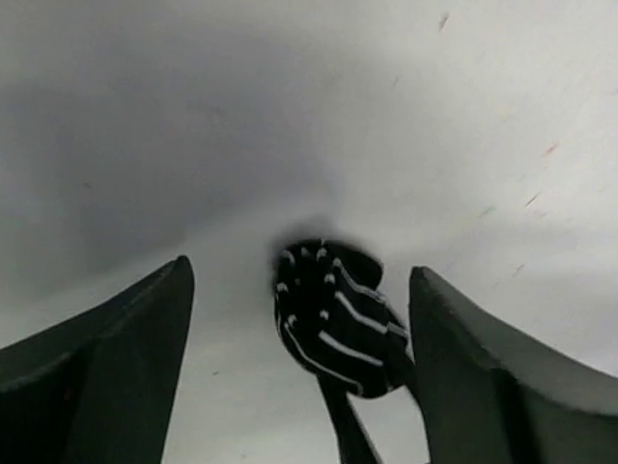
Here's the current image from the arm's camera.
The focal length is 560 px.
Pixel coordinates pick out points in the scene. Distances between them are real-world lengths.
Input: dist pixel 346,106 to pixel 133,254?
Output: 0.073 m
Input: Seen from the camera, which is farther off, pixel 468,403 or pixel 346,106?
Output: Pixel 346,106
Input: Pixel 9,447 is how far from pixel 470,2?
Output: 0.156 m
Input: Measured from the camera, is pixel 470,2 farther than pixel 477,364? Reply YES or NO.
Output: YES
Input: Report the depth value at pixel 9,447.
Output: 0.067 m
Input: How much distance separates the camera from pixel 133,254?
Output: 0.154 m
